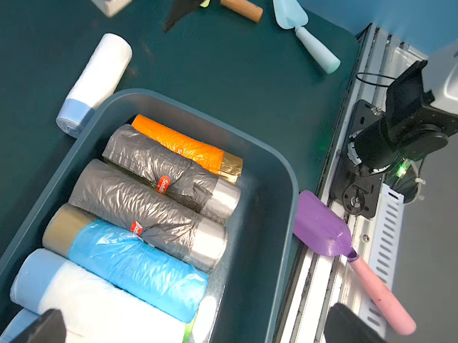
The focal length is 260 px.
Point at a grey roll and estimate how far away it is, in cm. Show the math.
Pixel: (190, 185)
Endpoints: (110, 138), (234, 209)
Size in pixels = √((234 − 110)² + (209 − 138)²) = 143 px
True size ≈ 14.8 cm
Depth = focal length × true size ÷ size in pixels = 260 × 14.8 ÷ 143 = 26.9 cm
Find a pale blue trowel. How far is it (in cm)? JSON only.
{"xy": [291, 15], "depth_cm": 51.1}
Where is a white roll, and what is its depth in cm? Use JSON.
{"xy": [105, 315], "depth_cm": 21.6}
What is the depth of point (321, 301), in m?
0.337
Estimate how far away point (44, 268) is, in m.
0.218
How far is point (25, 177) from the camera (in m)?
0.321
